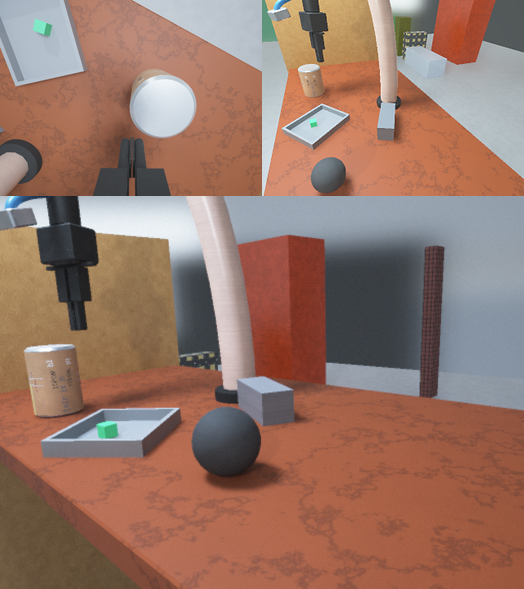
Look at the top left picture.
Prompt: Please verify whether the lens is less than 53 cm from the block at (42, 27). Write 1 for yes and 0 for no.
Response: 1

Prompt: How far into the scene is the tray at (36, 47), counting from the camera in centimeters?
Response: Depth: 26.3 cm.

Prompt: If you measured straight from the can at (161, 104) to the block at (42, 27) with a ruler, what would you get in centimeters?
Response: It's about 21.4 cm.

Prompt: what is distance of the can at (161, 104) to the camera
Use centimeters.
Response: About 17.0 cm.

